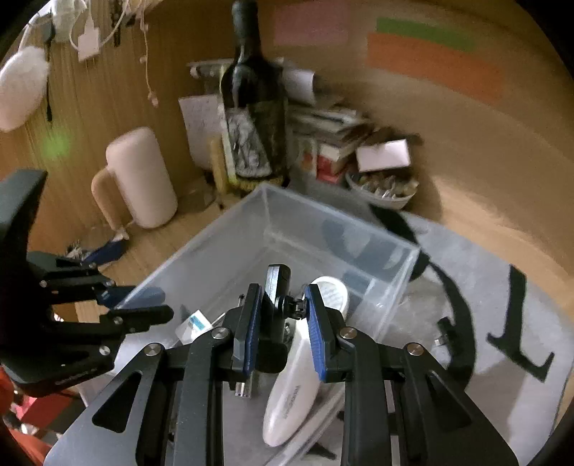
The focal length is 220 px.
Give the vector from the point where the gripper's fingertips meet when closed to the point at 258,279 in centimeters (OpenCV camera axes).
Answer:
(-2.5, 0.7, 10.6)

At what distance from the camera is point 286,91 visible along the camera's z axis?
0.241 metres

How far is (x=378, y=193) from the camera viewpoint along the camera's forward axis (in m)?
0.266

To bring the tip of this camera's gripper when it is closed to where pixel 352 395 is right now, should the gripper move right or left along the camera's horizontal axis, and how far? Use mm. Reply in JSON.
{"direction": "right", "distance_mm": 20}

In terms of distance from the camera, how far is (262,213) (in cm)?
23.8

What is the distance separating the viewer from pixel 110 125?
0.230 metres

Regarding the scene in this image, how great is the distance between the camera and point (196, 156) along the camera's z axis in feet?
1.253

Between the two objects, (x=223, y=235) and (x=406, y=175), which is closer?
(x=223, y=235)

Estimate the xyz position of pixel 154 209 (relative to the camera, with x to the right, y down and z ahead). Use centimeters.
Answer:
(-19.4, -4.5, 29.7)

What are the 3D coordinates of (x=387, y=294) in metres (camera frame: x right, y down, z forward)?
(0.101, 0.053, 0.188)

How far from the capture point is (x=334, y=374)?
65 millimetres

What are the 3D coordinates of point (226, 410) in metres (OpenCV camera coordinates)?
(-0.046, 0.143, 0.139)

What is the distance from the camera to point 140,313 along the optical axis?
0.132 m

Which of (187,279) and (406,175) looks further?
(406,175)

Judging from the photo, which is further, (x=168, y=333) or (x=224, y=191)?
(x=224, y=191)

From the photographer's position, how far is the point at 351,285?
0.216 metres

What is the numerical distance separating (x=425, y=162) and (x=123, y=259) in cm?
49.1

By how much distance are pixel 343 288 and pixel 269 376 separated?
0.099 meters

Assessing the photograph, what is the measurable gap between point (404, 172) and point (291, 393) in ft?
1.008

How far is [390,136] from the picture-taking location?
0.248 meters

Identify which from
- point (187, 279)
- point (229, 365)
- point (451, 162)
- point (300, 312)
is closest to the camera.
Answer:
point (229, 365)

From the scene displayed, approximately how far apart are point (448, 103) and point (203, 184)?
0.444 meters

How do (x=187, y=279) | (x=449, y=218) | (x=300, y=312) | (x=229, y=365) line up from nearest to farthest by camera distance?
(x=229, y=365)
(x=300, y=312)
(x=187, y=279)
(x=449, y=218)

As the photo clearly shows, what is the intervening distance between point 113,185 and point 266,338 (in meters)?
0.307

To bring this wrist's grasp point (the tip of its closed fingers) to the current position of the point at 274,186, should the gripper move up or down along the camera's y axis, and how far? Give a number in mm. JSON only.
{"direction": "up", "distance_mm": 88}

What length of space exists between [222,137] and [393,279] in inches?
11.80

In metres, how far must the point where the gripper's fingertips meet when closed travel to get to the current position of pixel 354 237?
0.094
